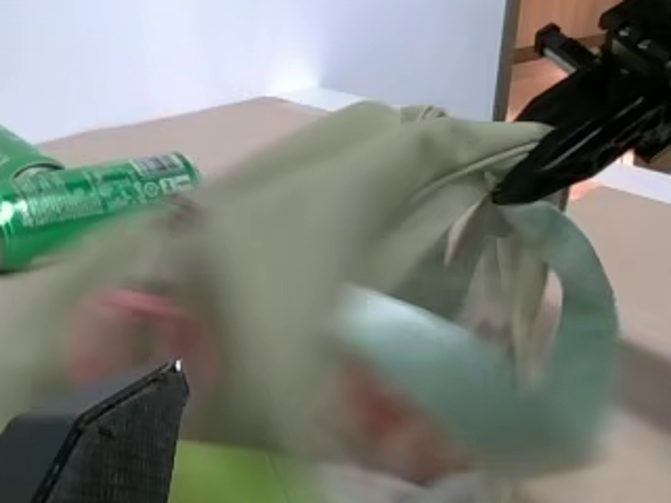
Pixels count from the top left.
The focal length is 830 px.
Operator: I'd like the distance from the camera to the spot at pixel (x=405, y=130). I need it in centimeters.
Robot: 28.6 cm.
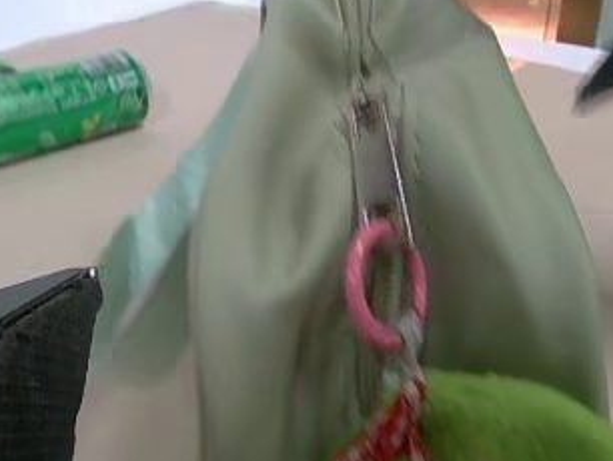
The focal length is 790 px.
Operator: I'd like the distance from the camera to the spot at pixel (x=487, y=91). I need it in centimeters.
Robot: 17.0 cm.
